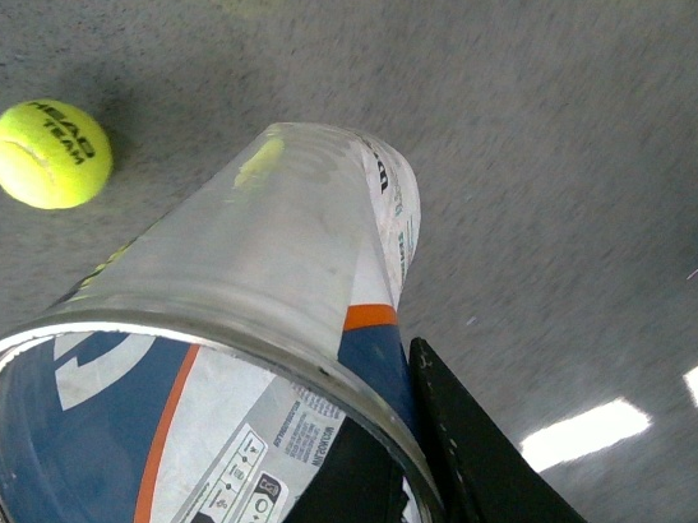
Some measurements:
**Question:** Compared with the spot at x=554, y=484, is the spot at x=290, y=241 farther from the camera?
[A] Yes
[B] No
**Answer:** [B] No

**Question:** Please compute the straight-line distance between the spot at x=290, y=241 and the spot at x=554, y=484.
[A] 3.5 cm
[B] 7.5 cm
[C] 16.2 cm
[D] 34.9 cm
**Answer:** [D] 34.9 cm

**Question:** How far is it from the spot at x=468, y=477 over to the spot at x=627, y=114?
[A] 37.2 cm
[B] 53.6 cm
**Answer:** [A] 37.2 cm

**Question:** Find the distance between the spot at x=601, y=334 and the camera.
[A] 19.8 cm
[B] 35.8 cm
**Answer:** [B] 35.8 cm

